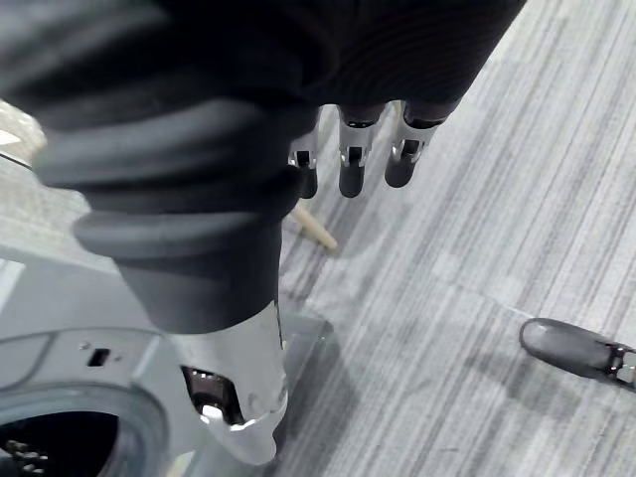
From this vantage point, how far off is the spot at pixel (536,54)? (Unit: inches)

roughly 25.3 inches

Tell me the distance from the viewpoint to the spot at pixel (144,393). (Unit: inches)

roughly 12.2 inches

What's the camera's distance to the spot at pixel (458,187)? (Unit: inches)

roughly 24.7 inches

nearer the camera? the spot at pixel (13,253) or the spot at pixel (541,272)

the spot at pixel (13,253)

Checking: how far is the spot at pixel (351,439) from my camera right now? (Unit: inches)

roughly 22.2 inches

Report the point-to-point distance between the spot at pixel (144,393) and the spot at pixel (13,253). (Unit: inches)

roughly 6.9 inches

